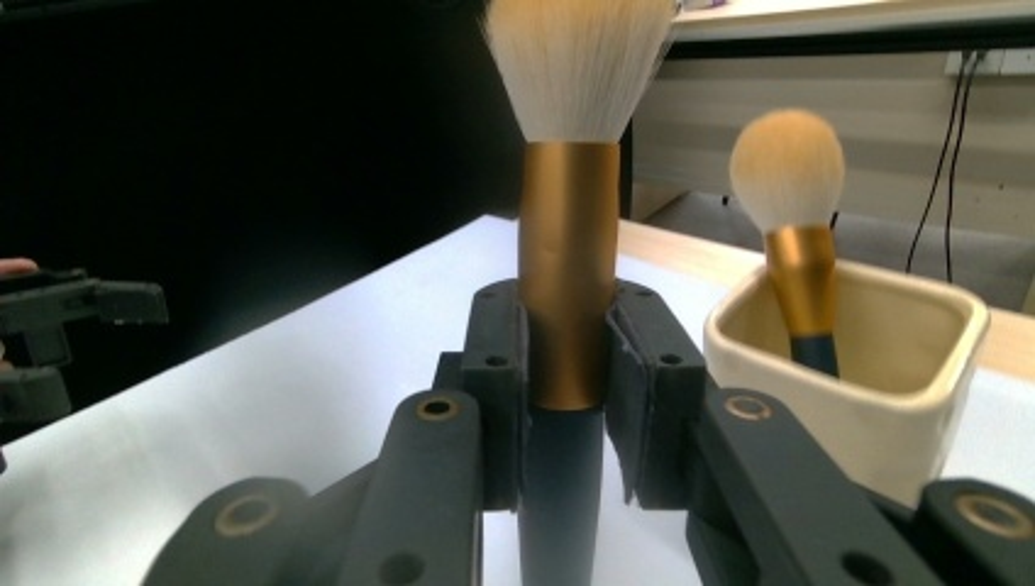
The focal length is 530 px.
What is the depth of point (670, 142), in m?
1.64
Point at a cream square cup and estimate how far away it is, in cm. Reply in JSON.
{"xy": [877, 413], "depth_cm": 16.6}
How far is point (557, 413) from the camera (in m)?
0.09
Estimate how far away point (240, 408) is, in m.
0.40
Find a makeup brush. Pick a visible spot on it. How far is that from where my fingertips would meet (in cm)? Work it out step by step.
Where the fingertips would meet: pixel (558, 322), depth ≈ 11.2 cm
Makeup brush: pixel (789, 157), depth ≈ 21.1 cm
Ahead = object depth - fingertip depth = 21.1 - 11.2 = 9.9 cm
Right of the fingertips ≈ 10.0 cm
Down from the fingertips ≈ -6.0 cm
Total distance = √(ahead² + right² + down²) = √(9.9² + 10.0² + (-6.0)²) = 15.3 cm
